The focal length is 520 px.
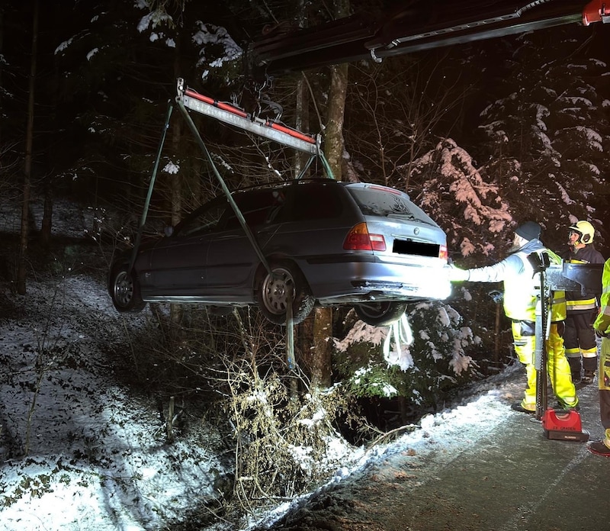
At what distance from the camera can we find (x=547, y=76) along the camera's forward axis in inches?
731

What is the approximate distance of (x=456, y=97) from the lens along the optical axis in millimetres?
14664

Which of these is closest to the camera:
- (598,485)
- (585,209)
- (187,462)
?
(598,485)

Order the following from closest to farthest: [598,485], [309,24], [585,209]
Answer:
[598,485] < [309,24] < [585,209]

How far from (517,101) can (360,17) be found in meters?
16.1

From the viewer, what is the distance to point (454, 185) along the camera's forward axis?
1172 cm

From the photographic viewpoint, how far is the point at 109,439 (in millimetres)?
11523

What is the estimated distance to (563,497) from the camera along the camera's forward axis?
14.0ft

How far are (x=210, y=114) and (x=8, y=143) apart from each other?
1446 cm

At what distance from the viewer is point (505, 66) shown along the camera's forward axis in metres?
20.9

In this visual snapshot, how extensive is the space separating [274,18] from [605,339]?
26.8 feet

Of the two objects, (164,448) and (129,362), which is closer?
(164,448)

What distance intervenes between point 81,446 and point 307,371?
506 centimetres

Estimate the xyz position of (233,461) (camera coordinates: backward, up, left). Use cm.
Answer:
(-1186, -445, 162)

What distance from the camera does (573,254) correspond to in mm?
7211

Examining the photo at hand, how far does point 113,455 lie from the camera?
1116cm

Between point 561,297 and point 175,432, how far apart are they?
954cm

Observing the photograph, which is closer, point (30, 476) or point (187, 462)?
point (30, 476)

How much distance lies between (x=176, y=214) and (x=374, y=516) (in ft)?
28.8

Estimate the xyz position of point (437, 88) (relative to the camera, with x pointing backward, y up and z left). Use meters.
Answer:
(-14.19, 4.83, -3.60)

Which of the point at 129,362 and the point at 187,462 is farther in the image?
the point at 129,362

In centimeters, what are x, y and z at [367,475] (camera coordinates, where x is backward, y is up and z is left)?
(-479, -193, -58)

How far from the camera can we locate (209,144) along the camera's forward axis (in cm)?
1162
